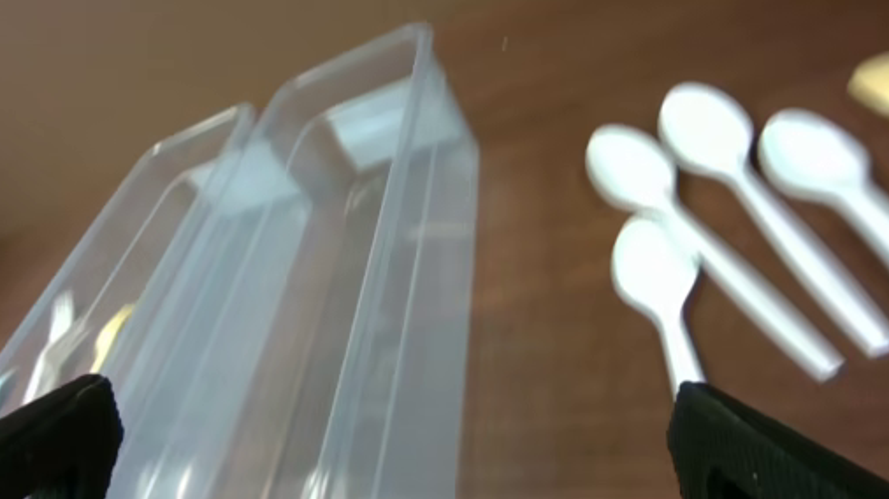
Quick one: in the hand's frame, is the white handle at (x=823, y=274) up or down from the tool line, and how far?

5.3 centimetres down.

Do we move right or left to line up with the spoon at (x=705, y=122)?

Right.

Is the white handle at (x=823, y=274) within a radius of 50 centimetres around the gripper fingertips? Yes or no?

Yes.

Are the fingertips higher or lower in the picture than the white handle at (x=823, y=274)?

Lower.

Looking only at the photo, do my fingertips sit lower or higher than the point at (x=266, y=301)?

Lower.

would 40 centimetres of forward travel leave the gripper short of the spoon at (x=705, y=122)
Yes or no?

No.

